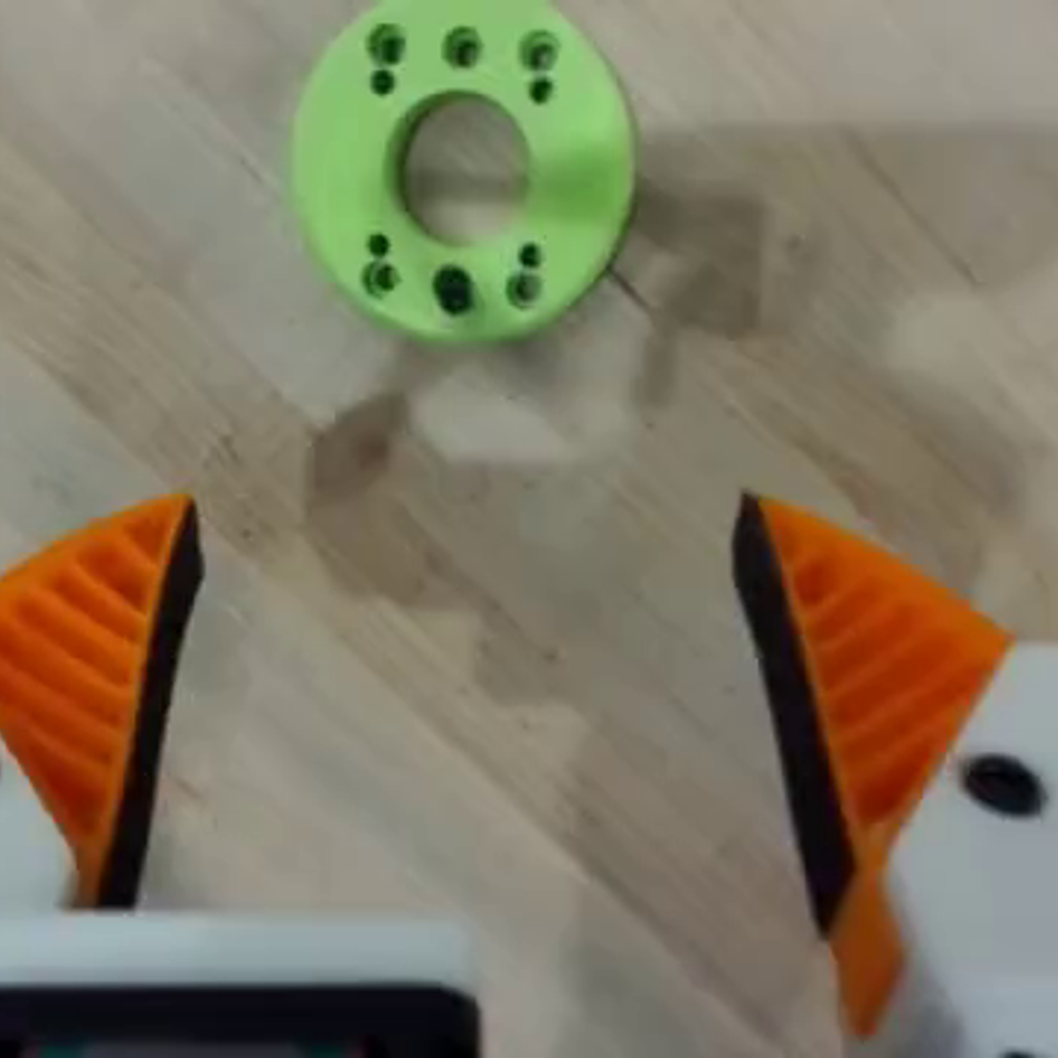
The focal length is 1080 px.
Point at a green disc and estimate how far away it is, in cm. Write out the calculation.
Position in the image: (424, 54)
Opposite edges: (295, 170), (633, 170)
Size in pixels = 633 − 295 = 338 px
True size ≈ 8.7 cm
Distance = focal length × true size ÷ size in pixels = 1080 × 8.7 ÷ 338 = 27.8 cm
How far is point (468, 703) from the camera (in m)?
0.333
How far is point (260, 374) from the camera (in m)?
0.315
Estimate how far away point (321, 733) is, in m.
0.340
